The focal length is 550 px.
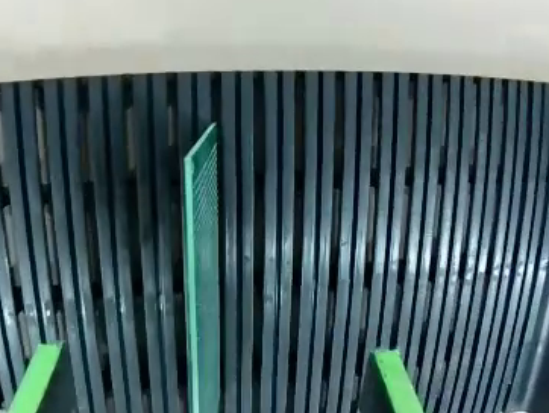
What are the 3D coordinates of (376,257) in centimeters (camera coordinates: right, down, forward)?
(4.3, 2.1, 22.5)

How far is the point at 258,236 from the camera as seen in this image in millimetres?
213

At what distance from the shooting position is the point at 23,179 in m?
0.183

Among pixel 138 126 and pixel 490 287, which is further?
pixel 490 287

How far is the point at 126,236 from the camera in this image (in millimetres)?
196

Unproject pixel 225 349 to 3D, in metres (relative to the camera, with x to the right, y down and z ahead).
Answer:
(-0.020, 0.060, 0.222)

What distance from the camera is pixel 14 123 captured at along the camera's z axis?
0.175 meters

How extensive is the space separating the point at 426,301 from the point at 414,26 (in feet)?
0.403

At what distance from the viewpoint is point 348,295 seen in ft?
0.749

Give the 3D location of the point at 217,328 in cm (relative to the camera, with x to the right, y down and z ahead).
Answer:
(-2.3, 5.0, 21.6)

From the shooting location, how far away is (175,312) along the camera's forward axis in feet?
0.686

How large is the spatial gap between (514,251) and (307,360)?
0.369ft

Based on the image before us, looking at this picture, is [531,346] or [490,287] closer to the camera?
[490,287]

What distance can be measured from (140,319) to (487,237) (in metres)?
0.157

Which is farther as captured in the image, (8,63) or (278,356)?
(278,356)

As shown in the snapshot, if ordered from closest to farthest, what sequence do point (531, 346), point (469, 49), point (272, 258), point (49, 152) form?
point (49, 152) < point (272, 258) < point (469, 49) < point (531, 346)

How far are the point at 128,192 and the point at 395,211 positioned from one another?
10.8cm

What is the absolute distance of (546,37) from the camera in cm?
24.8

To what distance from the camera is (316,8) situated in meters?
0.216

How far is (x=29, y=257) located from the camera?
0.190 m

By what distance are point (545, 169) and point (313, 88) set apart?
0.123 meters

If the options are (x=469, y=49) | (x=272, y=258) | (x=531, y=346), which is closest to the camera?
(x=272, y=258)

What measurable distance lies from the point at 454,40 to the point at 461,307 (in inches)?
4.84
